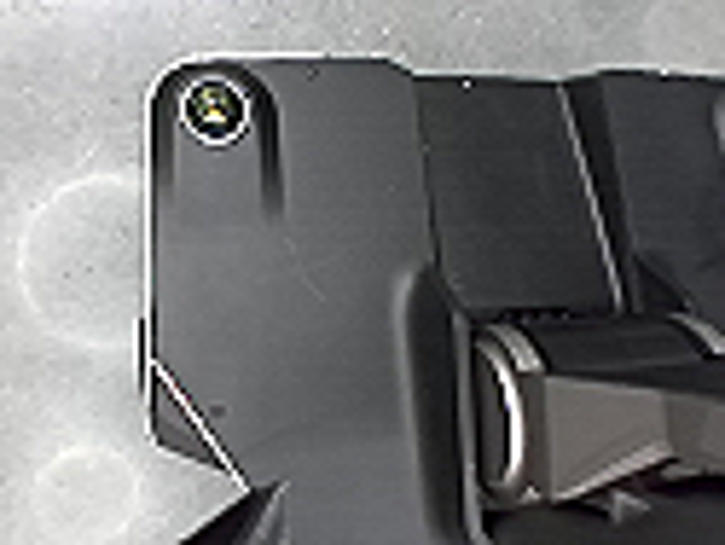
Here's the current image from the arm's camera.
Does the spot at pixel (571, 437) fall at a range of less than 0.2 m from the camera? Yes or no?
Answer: no
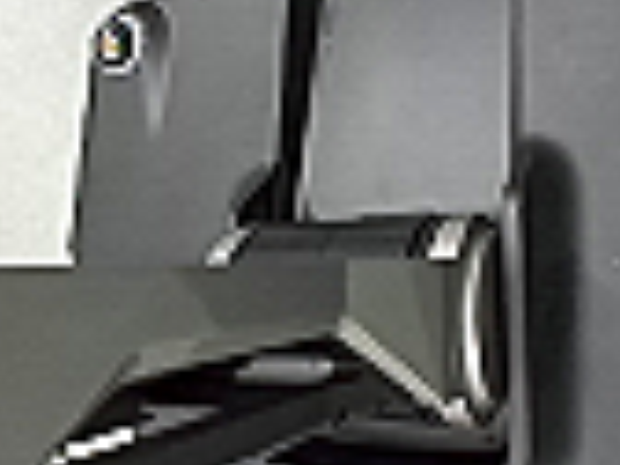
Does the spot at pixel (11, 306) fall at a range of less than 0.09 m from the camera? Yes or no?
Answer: no
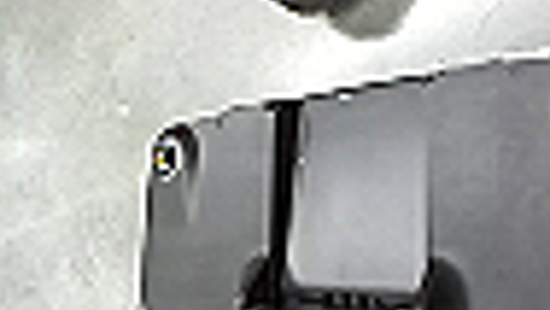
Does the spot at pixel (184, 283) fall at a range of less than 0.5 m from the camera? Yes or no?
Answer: no
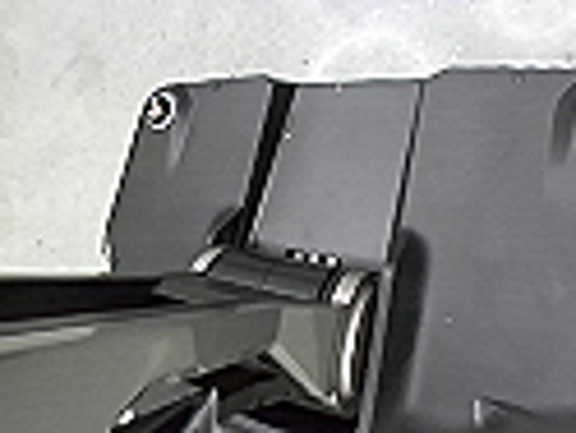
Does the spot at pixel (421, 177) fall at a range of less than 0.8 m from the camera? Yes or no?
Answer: yes
